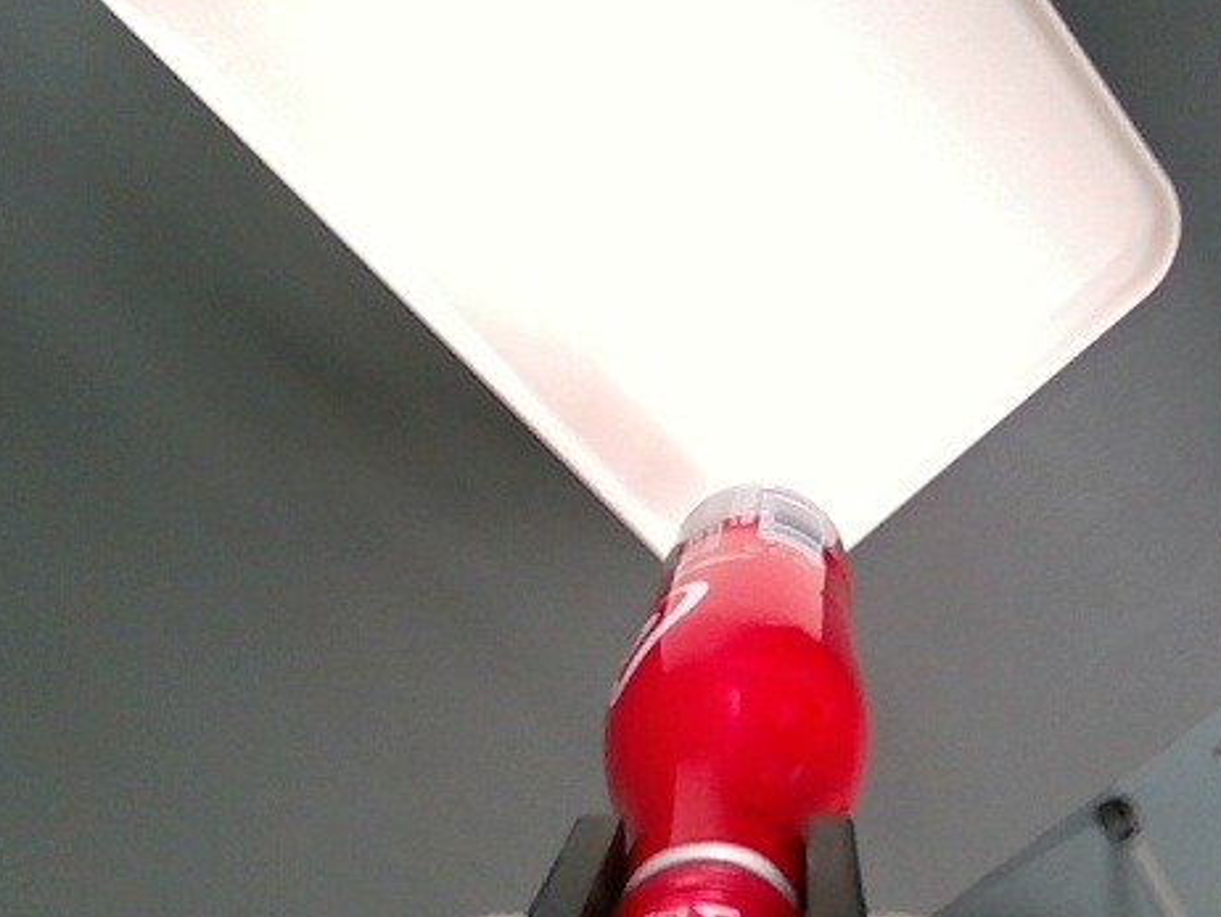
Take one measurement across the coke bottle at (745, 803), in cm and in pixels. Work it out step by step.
Real size ≈ 4.1 cm
Edge pixels: (611, 799), (849, 807)
Apparent size = √((849 − 611)² + (807 − 799)²) = 238 px
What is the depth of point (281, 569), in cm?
44.1
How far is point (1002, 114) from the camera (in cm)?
41.8
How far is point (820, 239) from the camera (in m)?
0.42
